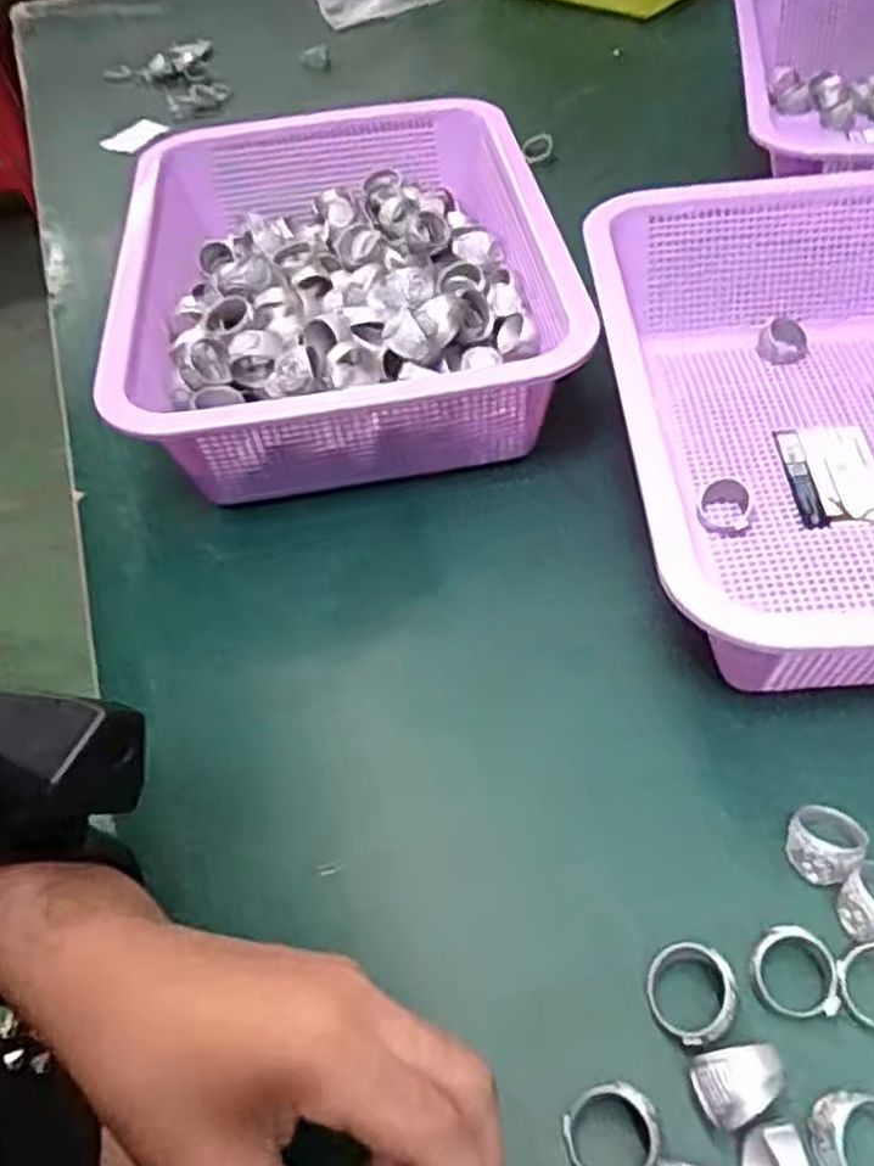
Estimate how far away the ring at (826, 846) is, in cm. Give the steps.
Edge pixels: (784, 845), (869, 845)
Real size ≈ 3.0 cm
Apparent size = 869 - 784 = 85 px
Focal length ≈ 930 px
Distance from the camera = focal length * real size / apparent size = 930 * 3.0 / 85 = 32.8 cm
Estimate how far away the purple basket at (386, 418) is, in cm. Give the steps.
Edge pixels: (104, 318), (598, 318)
Real size ≈ 27.5 cm
Apparent size = 598 - 104 = 494 px
Distance from the camera = focal length * real size / apparent size = 930 * 27.5 / 494 = 51.8 cm
